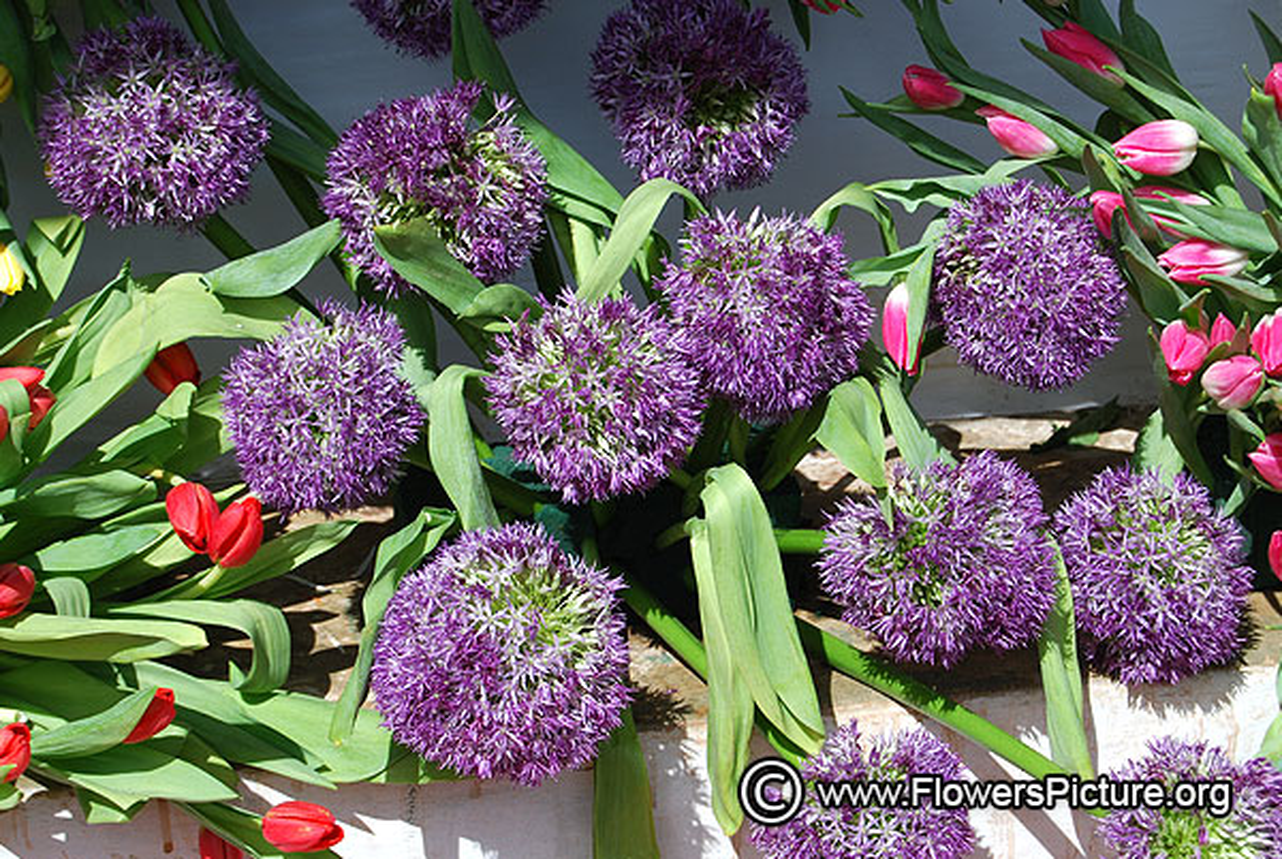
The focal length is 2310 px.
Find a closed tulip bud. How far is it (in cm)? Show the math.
Location: (1159, 148)
Edges: (1114, 152), (1197, 142)
Size in the image = √((1197 − 1114)² + (152 − 142)²) = 84 px
Actual size ≈ 5.7 cm
Depth = focal length × actual size / size in the image = 2310 × 5.7 / 84 = 156.8 cm
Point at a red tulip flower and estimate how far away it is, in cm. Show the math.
Location: (302, 828)
Edges: (263, 823), (340, 832)
Size in the image = √((340 − 263)² + (832 − 823)²) = 78 px
Actual size ≈ 4.4 cm
Depth = focal length × actual size / size in the image = 2310 × 4.4 / 78 = 130.3 cm
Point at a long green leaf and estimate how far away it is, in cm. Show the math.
Location: (759, 605)
Edges: (718, 469), (802, 748)
Size in the image = √((802 − 718)² + (748 − 469)²) = 291 px
Actual size ≈ 17.5 cm
Depth = focal length × actual size / size in the image = 2310 × 17.5 / 291 = 138.9 cm
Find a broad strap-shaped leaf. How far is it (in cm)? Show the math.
Location: (721, 693)
Edges: (701, 520), (736, 830)
Size in the image = √((736 − 701)² + (830 − 520)²) = 312 px
Actual size ≈ 18.3 cm
Depth = focal length × actual size / size in the image = 2310 × 18.3 / 312 = 135.5 cm
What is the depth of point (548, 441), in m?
1.340
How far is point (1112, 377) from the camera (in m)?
1.985
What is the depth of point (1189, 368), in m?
1.460
